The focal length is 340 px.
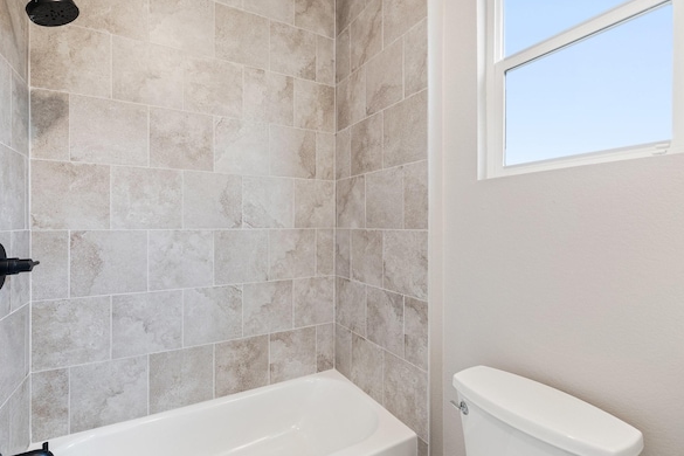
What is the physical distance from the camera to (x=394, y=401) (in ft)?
5.00

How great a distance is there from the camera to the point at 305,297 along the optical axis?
188 centimetres

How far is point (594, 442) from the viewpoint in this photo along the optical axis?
0.75 meters

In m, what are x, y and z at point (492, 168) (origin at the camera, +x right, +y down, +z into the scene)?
(0.54, -0.21, 1.24)

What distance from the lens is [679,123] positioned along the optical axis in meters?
0.82

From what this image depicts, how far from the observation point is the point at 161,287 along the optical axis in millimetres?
1510

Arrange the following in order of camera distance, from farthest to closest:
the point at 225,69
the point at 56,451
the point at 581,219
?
the point at 225,69 > the point at 56,451 > the point at 581,219

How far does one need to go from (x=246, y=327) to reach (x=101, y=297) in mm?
659

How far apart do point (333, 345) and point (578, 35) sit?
1751mm

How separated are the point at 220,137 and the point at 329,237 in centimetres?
79

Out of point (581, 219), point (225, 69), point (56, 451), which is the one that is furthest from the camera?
point (225, 69)

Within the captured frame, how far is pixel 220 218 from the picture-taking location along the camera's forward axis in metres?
1.64

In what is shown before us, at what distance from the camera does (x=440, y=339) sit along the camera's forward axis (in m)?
1.38

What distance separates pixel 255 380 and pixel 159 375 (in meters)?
0.46

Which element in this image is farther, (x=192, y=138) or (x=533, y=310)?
(x=192, y=138)

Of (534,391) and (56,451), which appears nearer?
(534,391)

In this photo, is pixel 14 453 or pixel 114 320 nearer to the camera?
pixel 14 453

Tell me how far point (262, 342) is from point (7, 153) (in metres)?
1.29

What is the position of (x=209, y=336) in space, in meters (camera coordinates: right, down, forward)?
(-0.65, 0.53, 1.62)

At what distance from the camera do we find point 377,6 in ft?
5.35

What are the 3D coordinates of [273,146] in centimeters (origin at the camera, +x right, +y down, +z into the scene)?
(-37, -43, 178)

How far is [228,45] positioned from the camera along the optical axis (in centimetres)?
166

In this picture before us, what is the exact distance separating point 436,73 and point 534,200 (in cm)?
66
